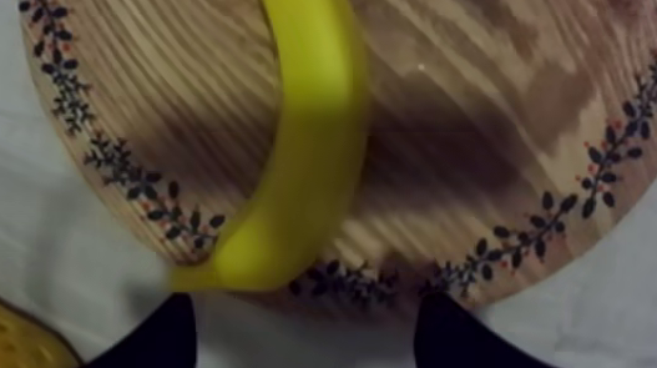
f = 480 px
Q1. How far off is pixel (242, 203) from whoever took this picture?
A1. Approximately 22.5 centimeters.

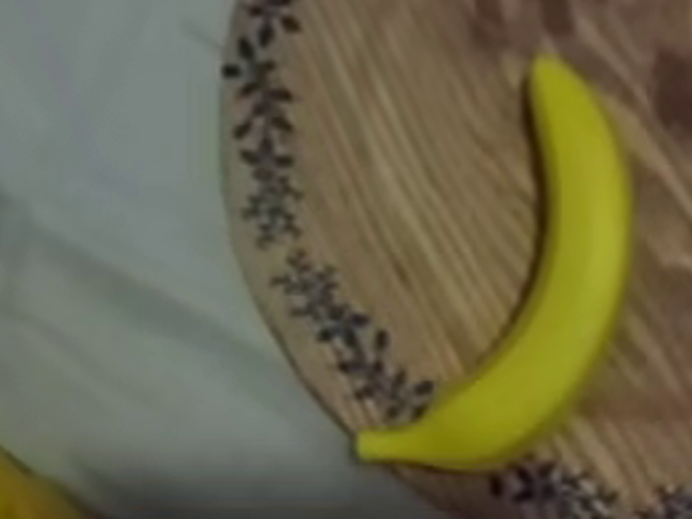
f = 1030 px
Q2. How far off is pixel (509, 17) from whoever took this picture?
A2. Approximately 39.3 centimeters.

